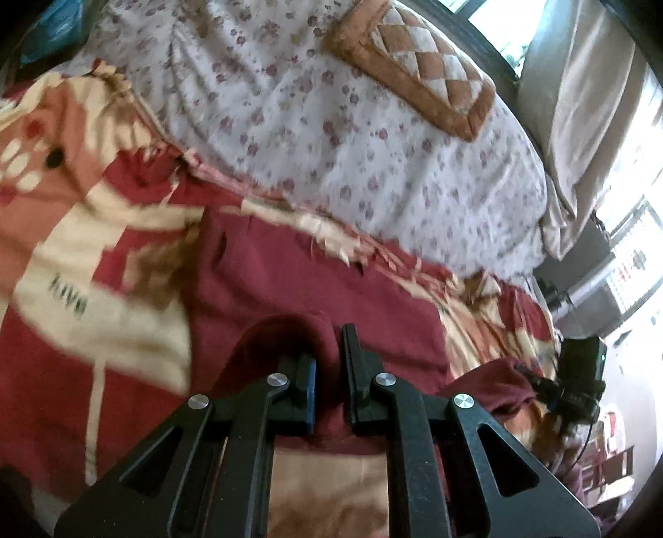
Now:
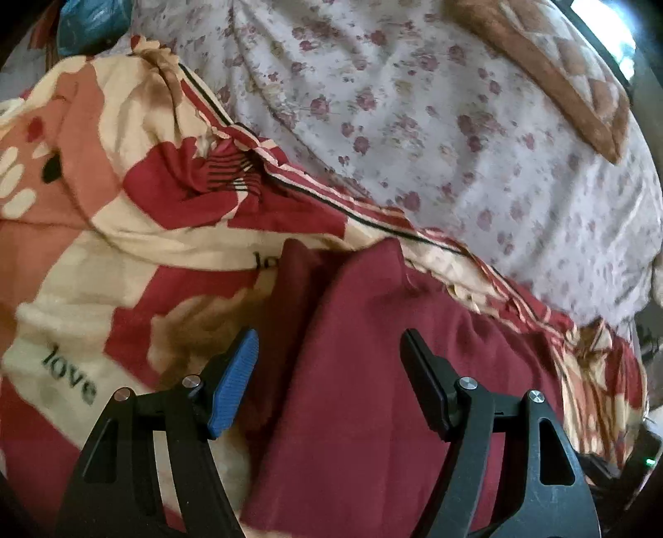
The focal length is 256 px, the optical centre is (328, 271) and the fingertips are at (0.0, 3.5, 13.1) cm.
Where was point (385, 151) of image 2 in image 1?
[269, 152]
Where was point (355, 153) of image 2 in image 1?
[248, 155]
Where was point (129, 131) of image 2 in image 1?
[107, 138]
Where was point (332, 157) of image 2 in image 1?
[233, 159]
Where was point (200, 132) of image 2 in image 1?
[147, 143]
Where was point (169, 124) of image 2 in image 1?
[128, 136]
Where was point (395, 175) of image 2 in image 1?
[276, 168]
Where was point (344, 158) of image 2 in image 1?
[241, 159]
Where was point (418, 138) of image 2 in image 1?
[292, 141]
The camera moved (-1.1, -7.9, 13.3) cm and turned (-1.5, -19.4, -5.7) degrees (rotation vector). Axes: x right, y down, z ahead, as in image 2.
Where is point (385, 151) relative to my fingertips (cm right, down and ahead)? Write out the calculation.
Same point in image 1: (269, 152)
Lens distortion: too large to triangulate
Estimated depth ≈ 28.0 cm
Right of the camera ≈ 6.9 cm
Down from the camera ≈ -14.5 cm
From the fingertips = (right, down, depth) − fingertips = (6.9, -14.5, 28.0) − (0.0, 3.5, 13.1) = (6.9, -18.0, 14.9) cm
Between the fingers? no
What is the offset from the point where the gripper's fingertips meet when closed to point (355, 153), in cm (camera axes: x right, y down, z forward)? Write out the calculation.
Same point in image 1: (248, 155)
Lens distortion: too large to triangulate
Estimated depth ≈ 28.4 cm
Right of the camera ≈ 3.3 cm
Down from the camera ≈ -14.2 cm
From the fingertips = (right, down, depth) − fingertips = (3.3, -14.2, 28.4) − (0.0, 3.5, 13.1) = (3.3, -17.7, 15.3) cm
Between the fingers? no
